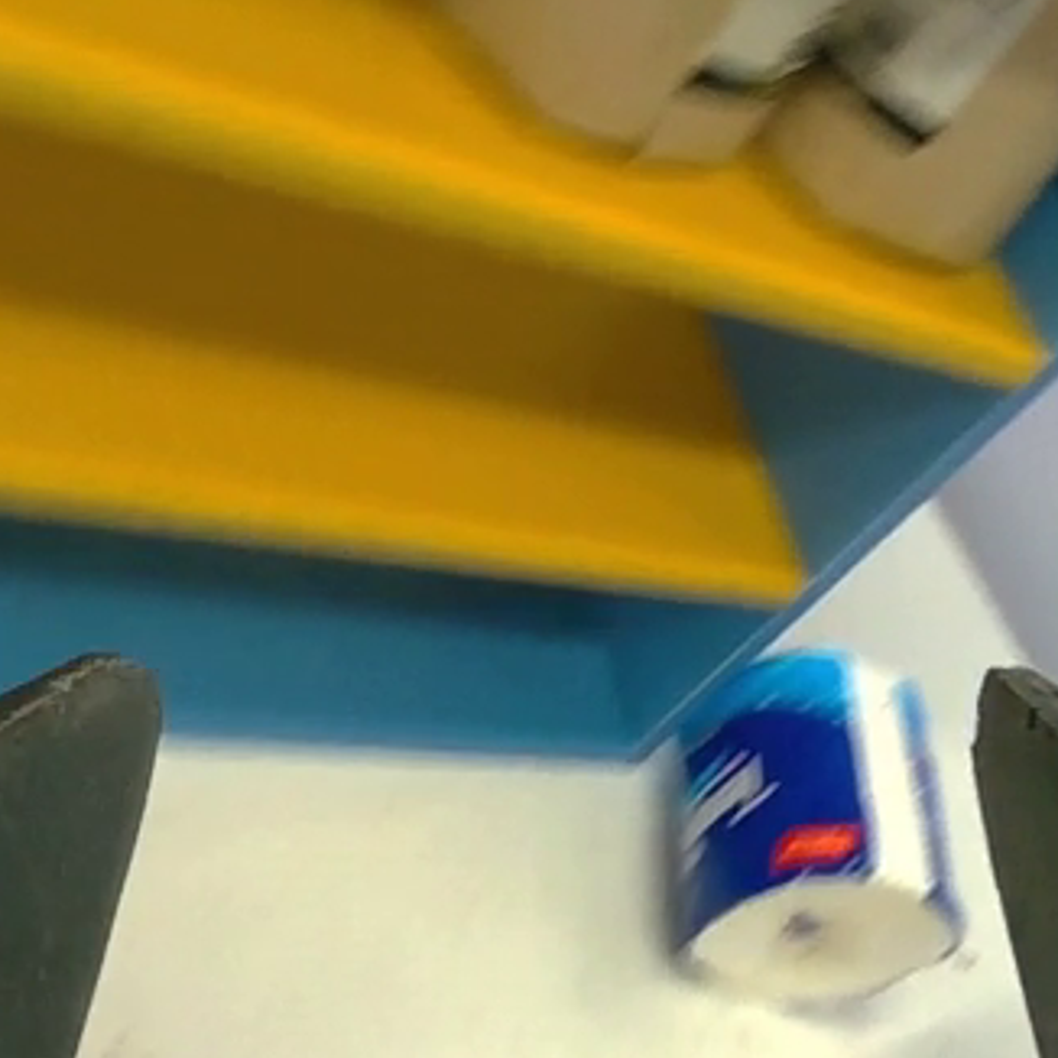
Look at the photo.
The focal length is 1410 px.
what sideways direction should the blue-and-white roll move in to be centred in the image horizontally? Left.
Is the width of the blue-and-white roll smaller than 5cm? No.
